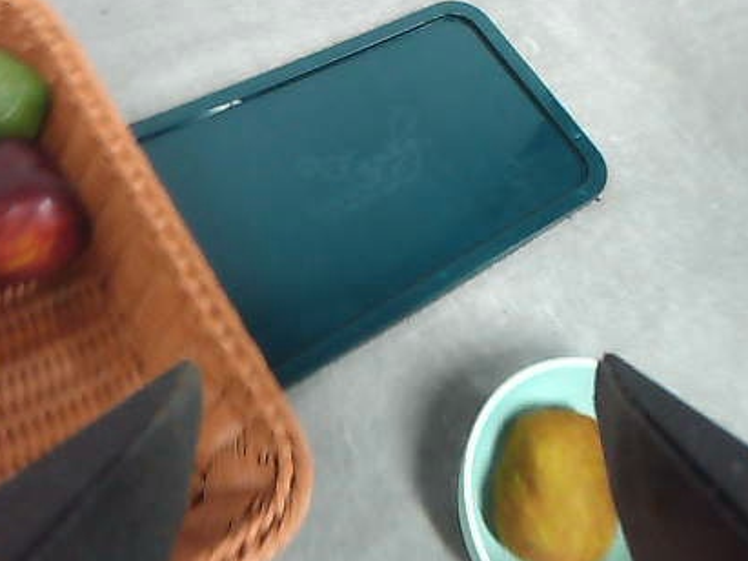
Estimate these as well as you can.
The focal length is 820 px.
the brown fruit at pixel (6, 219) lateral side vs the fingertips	left
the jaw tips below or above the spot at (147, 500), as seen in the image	above
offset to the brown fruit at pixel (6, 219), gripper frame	left 0.161 m, down 0.061 m, forward 0.205 m
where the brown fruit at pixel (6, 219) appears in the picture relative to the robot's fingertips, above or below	above
